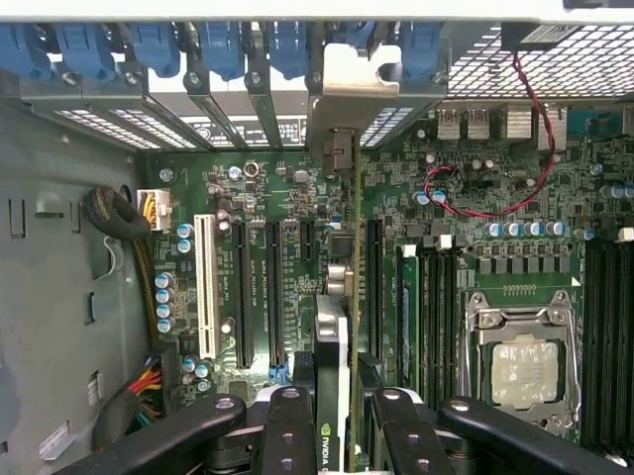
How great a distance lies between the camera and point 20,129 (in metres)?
0.138

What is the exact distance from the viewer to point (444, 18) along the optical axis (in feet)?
0.300

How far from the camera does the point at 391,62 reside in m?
0.124

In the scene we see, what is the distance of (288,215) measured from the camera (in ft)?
0.794

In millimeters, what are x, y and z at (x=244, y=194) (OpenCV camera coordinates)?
(-44, -29, 240)

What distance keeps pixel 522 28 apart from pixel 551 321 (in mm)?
204

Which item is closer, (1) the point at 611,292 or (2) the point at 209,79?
(2) the point at 209,79

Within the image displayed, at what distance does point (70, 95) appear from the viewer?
0.420ft

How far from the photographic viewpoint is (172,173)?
237mm

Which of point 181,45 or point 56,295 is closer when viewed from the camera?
point 181,45

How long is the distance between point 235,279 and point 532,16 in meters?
0.195

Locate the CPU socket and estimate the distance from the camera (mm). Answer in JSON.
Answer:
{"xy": [521, 360], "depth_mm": 246}

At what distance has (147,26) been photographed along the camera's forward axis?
0.113 m

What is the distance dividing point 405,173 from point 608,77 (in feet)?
0.353

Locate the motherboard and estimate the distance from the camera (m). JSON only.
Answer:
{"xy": [475, 197], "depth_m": 0.245}

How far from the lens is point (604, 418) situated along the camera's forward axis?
25.5 centimetres

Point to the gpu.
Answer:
(331,337)

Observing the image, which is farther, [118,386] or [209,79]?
[118,386]

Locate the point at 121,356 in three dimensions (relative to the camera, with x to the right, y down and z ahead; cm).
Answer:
(-10.6, 6.3, 21.1)

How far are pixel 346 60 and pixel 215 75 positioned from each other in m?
0.043
